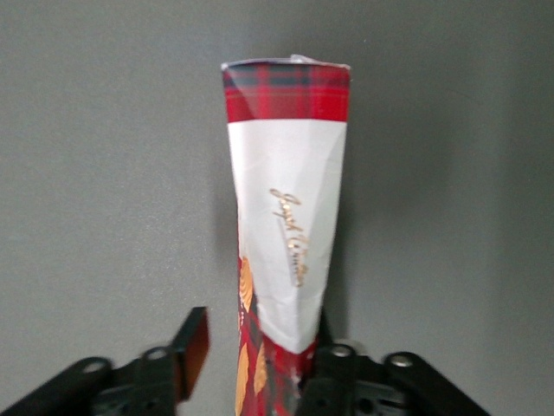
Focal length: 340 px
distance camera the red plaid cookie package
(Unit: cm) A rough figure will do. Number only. 10
